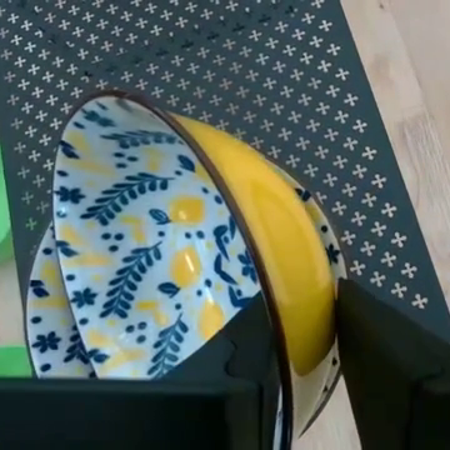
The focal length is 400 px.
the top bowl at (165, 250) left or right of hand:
left
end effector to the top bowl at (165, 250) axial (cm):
5
